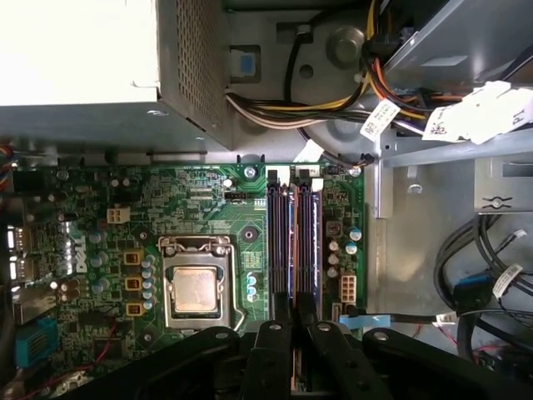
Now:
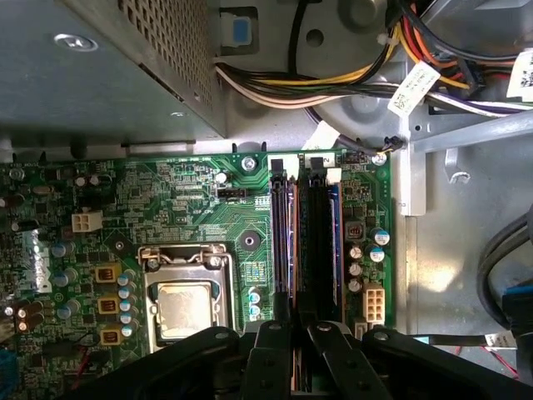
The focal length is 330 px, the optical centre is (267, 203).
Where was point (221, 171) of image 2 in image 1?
[227, 177]
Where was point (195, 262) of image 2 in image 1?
[204, 250]
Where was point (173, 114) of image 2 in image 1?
[197, 138]
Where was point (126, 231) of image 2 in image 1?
[149, 223]
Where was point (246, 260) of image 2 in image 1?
[246, 250]
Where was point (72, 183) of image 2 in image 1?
[106, 184]
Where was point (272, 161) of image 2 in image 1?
[269, 171]
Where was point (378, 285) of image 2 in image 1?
[352, 273]
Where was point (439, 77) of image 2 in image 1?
[399, 110]
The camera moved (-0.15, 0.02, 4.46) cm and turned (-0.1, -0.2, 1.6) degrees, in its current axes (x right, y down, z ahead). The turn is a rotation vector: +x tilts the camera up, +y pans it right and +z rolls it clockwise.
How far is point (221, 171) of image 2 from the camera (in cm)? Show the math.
Same point in image 1: (227, 177)
Lens distortion: small
Without the rotation = (227, 177) rotated by (0.1, 0.2, -1.6) degrees = (227, 178)
Parallax in y = 178 − 171 = 7 px, too small to triangulate
Depth ≈ 18.4 cm
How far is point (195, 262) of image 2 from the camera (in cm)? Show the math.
Same point in image 1: (204, 250)
Lens distortion: small
Without the rotation = (204, 250) rotated by (0.1, 0.2, -1.6) degrees = (207, 251)
Parallax in x = 207 − 195 = 12 px
Pixels from centre = 207 − 267 = -60 px
Depth = (focal length × move right − pixels from centre × move ahead) ÷ parallax = (330 × (-0.15) − (-60) × 4.46) ÷ 12 = (-49.5 − (-267.6)) ÷ 12 = 218.1 ÷ 12 = 18.2 cm
